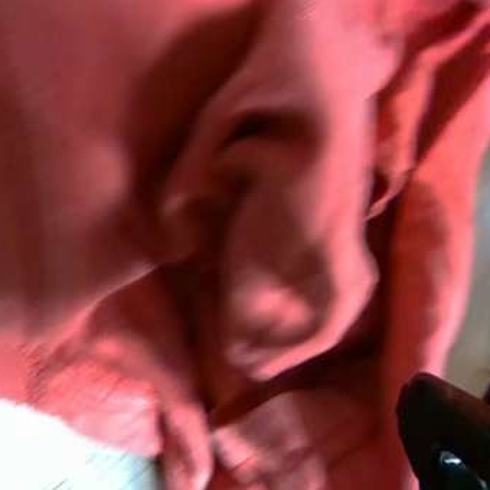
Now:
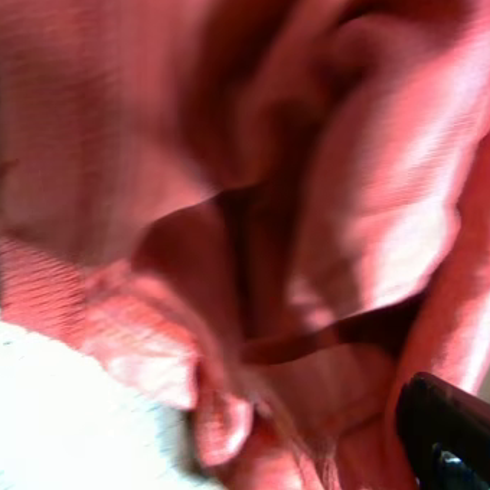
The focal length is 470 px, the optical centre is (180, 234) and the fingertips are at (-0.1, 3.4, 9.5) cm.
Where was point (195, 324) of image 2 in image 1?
[152, 379]
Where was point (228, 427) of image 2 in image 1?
[192, 469]
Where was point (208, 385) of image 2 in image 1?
[169, 433]
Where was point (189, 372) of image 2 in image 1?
[152, 420]
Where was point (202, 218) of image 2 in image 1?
[144, 289]
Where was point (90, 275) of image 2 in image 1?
[47, 348]
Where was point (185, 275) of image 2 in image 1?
[137, 336]
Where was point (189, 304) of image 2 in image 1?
[144, 362]
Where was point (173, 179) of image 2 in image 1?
[111, 263]
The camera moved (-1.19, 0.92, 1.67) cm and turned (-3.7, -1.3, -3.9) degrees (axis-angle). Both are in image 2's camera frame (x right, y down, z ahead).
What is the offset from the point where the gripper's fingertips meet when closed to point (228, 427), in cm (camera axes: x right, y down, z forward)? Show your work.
In image 1: (192, 469)
Lens distortion: small
With the camera's turn undone = (192, 469) rotated by (3.7, 1.3, 3.9) degrees = (188, 433)
Shift in x = 188 - 228 = -40 px
Pixels from centre = 188 - 180 = 8 px
Depth = (focal length · move right - pixels from centre · move ahead) / shift = (470 · (-1.19) - 8 · 1.67) / (-40) = (-559.3 - 13.36) / (-40) = -572.66 / (-40) = 14.3 cm
Right of the camera = (x - centre x) · depth / focal length = (228 - 180) · 14.3 / 470 = 1.5 cm
Down from the camera = (y - centre y) · depth / focal length = (427 - 234) · 14.3 / 470 = 5.9 cm
Offset = (right, down, depth) - fingertips = (1.5, 5.9, 14.3) - (-0.1, 3.4, 9.5) = (1.6, 2.5, 4.8) cm
Between the fingers? no
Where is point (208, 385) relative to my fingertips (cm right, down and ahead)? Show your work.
In image 1: (169, 433)
Lens distortion: small
With the camera's turn undone = (169, 433) rotated by (3.7, 1.3, 3.9) degrees = (168, 397)
Shift in x = 168 - 208 = -40 px
Pixels from centre = 168 - 180 = -12 px
Depth = (focal length · move right - pixels from centre · move ahead) / shift = (470 · (-1.19) - (-12) · 1.67) / (-40) = (-559.3 - (-20.04)) / (-40) = -539.26 / (-40) = 13.5 cm
Right of the camera = (x - centre x) · depth / focal length = (208 - 180) · 13.5 / 470 = 0.8 cm
Down from the camera = (y - centre y) · depth / focal length = (385 - 234) · 13.5 / 470 = 4.3 cm
Offset = (right, down, depth) - fingertips = (0.8, 4.3, 13.5) - (-0.1, 3.4, 9.5) = (0.9, 0.9, 4.0) cm
Between the fingers? no
